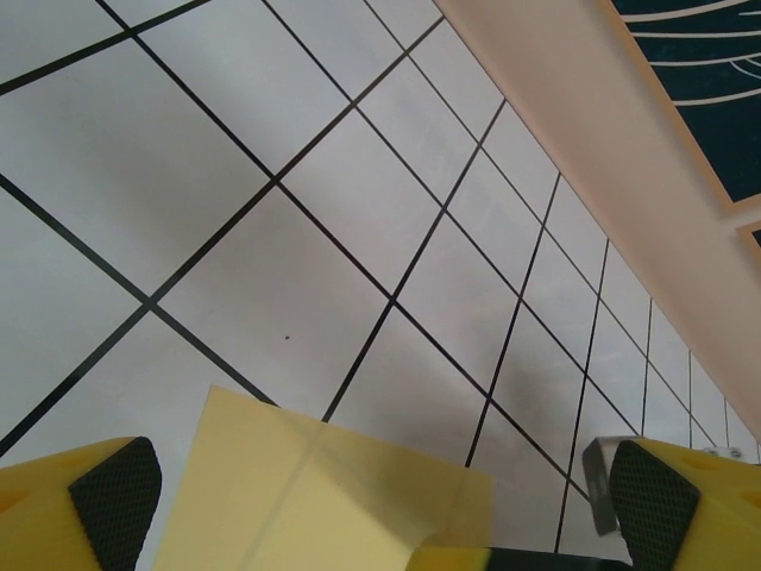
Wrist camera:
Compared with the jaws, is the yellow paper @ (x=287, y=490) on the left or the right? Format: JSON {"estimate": "left"}
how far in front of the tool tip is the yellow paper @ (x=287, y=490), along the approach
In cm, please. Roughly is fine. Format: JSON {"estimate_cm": 8}
